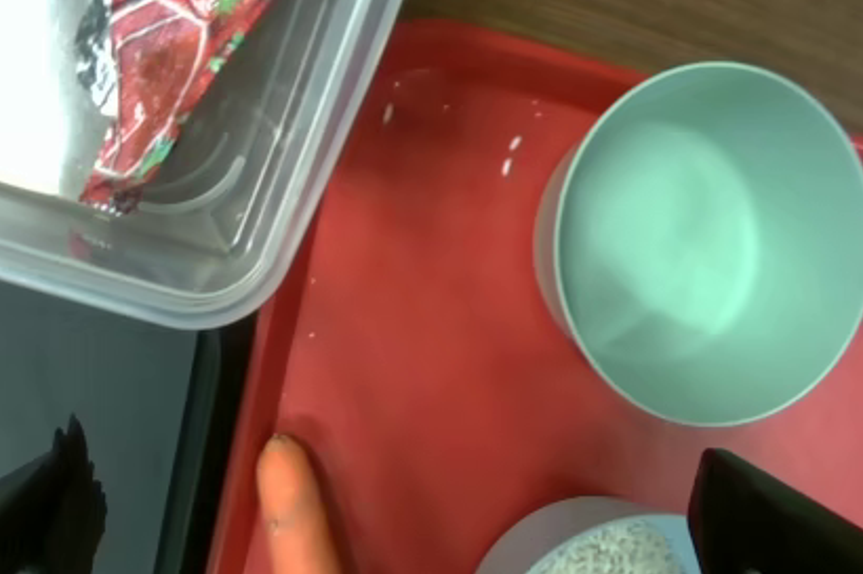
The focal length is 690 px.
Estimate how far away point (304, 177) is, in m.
0.137
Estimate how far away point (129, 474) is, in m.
0.234
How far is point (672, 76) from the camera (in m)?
0.224
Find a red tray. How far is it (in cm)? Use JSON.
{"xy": [422, 375], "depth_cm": 25.3}
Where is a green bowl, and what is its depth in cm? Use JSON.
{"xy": [706, 228], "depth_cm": 27.3}
